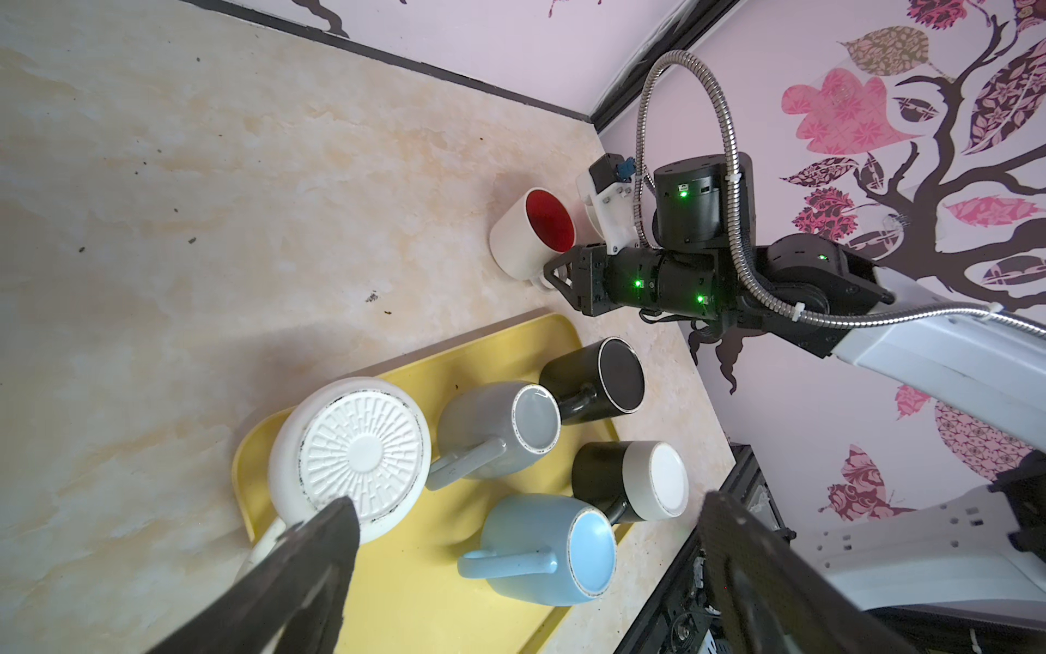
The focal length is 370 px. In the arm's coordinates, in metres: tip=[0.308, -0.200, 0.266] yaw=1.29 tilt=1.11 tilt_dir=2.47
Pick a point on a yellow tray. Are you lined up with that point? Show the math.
Yellow tray: at (412, 607)
Spot straight below the gripper: (321, 528)
Error right in the picture: about 0.078 m
Error up in the picture: about -0.051 m
Picture right, in the arm's axes = (cos(yaw), sin(yaw)) = (cos(1.29), sin(1.29)) = (0.277, 0.961)
Picture up, in the arm's axes = (-sin(yaw), cos(yaw)) = (-0.961, 0.277)
Move = error right * picture right + error up * picture up = 0.078 * (0.277, 0.961) + (-0.051) * (-0.961, 0.277) = (0.071, 0.061) m
Goal = tip + move = (0.308, -0.200) + (0.071, 0.061) = (0.379, -0.139) m
Length of the move = sqrt(0.071^2 + 0.061^2) = 0.094 m
Lined up (within 0.02 m)? 0.094 >= 0.02, so no
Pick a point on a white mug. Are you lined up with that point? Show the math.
White mug: at (531, 235)
Spot straight below the gripper: (321, 528)
Error right in the picture: about 0.135 m
Error up in the picture: about 0.272 m
Picture right, in the arm's axes = (cos(yaw), sin(yaw)) = (cos(1.29), sin(1.29)) = (0.277, 0.961)
Picture up, in the arm's axes = (-sin(yaw), cos(yaw)) = (-0.961, 0.277)
Move = error right * picture right + error up * picture up = 0.135 * (0.277, 0.961) + 0.272 * (-0.961, 0.277) = (-0.224, 0.205) m
Goal = tip + move = (0.308, -0.200) + (-0.224, 0.205) = (0.084, 0.005) m
Length of the move = sqrt((-0.224)^2 + 0.205^2) = 0.304 m
Lined up (within 0.02 m)? 0.304 >= 0.02, so no
